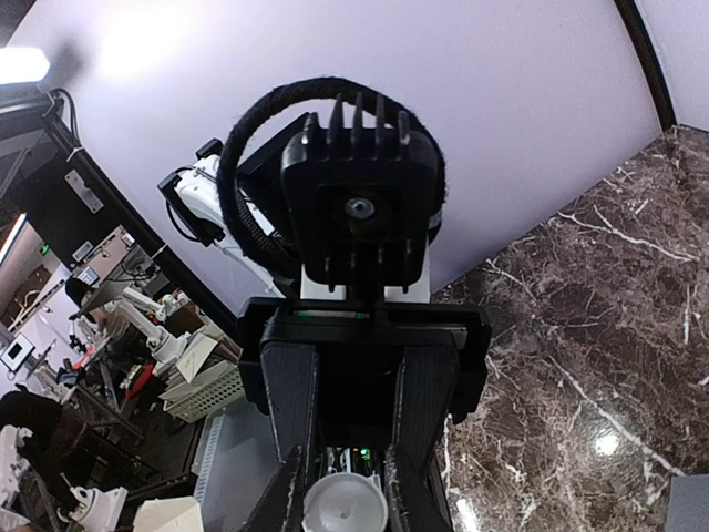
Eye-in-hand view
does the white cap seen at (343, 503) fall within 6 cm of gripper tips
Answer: yes
